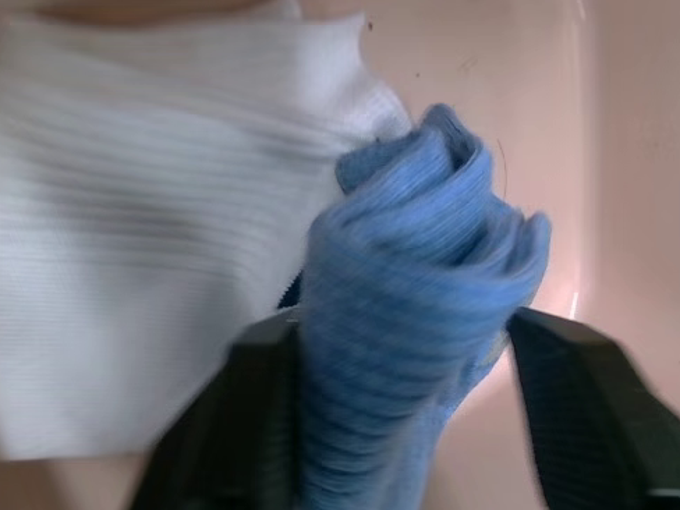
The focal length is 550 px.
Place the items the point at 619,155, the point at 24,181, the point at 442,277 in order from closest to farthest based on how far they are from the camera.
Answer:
the point at 442,277 < the point at 24,181 < the point at 619,155

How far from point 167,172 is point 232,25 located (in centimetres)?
3.7

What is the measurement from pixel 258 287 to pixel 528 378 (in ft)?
0.191

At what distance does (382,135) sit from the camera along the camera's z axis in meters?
0.115

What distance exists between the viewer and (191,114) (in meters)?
0.106

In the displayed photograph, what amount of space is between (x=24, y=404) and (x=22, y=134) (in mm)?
55

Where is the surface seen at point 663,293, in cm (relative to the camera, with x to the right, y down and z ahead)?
(13.8, 1.6, 22.3)

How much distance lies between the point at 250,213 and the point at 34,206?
0.040 m

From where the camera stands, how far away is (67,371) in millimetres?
115

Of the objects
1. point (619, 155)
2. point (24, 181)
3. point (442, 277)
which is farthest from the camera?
point (619, 155)

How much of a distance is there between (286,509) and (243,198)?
0.063 m

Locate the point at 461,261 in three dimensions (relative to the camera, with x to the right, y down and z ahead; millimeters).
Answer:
(19, 1, 82)

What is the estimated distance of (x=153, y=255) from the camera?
0.368ft

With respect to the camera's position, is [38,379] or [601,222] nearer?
[38,379]

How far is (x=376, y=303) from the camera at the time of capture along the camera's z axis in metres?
0.070

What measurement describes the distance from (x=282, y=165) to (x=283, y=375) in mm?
57

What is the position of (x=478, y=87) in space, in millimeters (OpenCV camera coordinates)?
(49, -59, 190)

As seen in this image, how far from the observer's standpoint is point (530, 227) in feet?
0.307

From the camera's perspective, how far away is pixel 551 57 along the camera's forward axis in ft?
0.664

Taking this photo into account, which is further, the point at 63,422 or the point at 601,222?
the point at 601,222

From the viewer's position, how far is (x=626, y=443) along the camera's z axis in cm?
6.0

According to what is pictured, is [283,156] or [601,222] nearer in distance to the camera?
[283,156]

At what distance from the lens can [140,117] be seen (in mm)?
103
